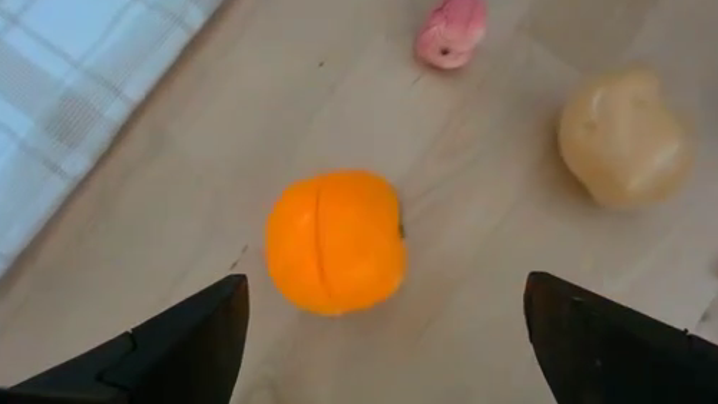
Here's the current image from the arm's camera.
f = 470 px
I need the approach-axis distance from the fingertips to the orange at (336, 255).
approximately 4 centimetres
